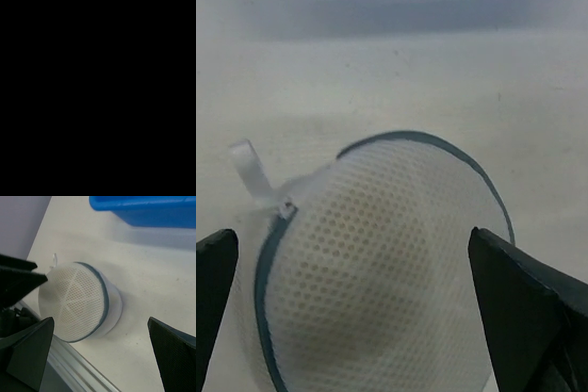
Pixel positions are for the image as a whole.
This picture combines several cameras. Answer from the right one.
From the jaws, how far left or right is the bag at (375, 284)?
right: 0.5cm
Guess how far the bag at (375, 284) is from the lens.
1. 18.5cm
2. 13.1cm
1
